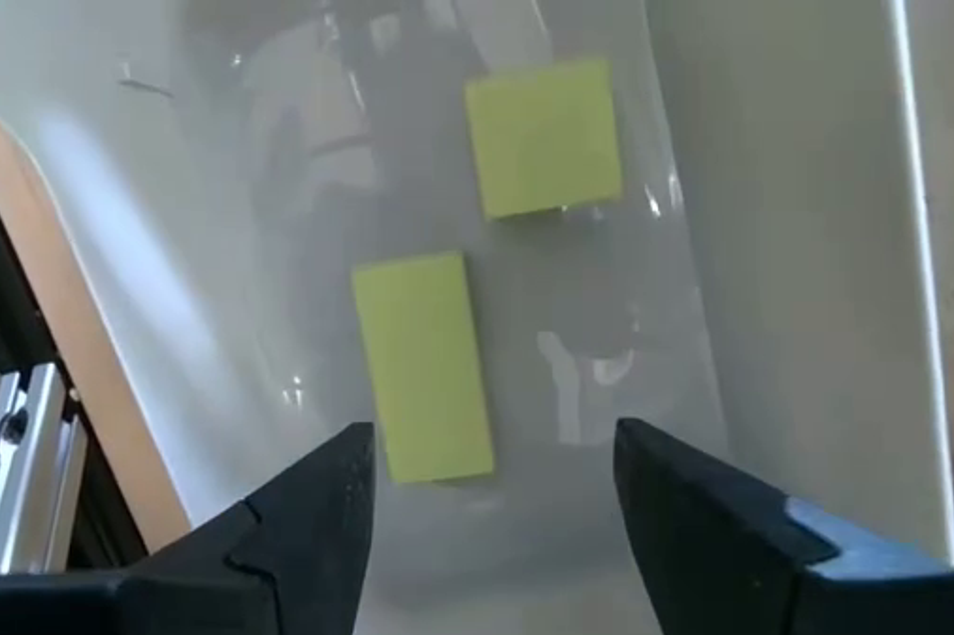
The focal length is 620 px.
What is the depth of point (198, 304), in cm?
17.6
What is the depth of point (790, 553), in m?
0.062
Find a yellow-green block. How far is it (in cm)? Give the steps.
Location: (413, 291)
Edges: (406, 258), (441, 478)
Span in the image = sqrt((441 - 406)^2 + (478 - 258)^2) = 223 px
True span: about 6.4 cm
Distance = focal length * true span / span in the image = 620 * 6.4 / 223 = 17.8 cm
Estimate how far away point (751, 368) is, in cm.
16.9
